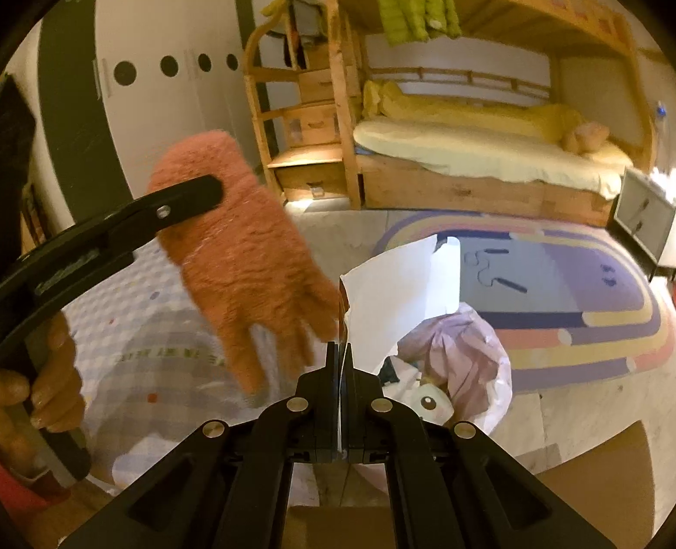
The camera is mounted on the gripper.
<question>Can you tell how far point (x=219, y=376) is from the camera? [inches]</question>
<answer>7.7 inches</answer>
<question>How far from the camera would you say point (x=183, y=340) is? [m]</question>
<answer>0.204 meters</answer>
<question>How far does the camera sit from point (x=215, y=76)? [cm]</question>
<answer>145.4 centimeters</answer>
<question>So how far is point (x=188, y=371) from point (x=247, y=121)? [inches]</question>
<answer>94.6 inches</answer>
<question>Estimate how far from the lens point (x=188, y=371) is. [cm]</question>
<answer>18.2 centimeters</answer>
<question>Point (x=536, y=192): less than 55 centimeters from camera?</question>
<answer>nope</answer>
